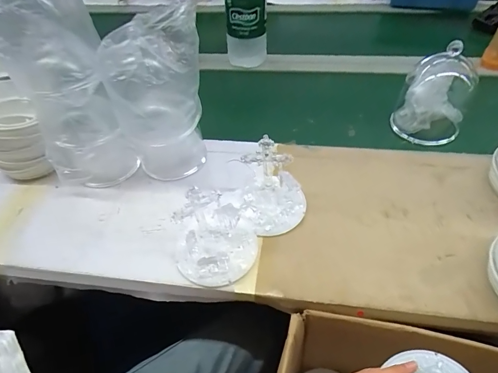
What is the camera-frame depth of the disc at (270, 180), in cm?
55.2
